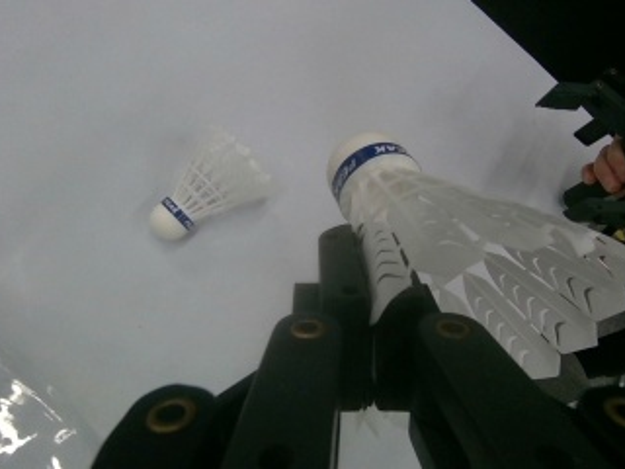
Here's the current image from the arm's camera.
Along the viewing direction, how far away is the spot at pixel 18,253 in mm? 256 mm.
Need depth of the spot at pixel 135,28 from the camera. Measure in mm. 328 mm.
I need the depth offset of the spot at pixel 53,208 relative to the spot at pixel 18,450, please. Measure in mm. 42 mm.
I want to know how far the spot at pixel 114,315 is from the camera. Measure in mm. 264 mm.
What depth does the camera see the spot at pixel 0,417 at in mm? 230 mm.
What's the z-distance of the spot at pixel 215,235 from the camera in mm? 301 mm.
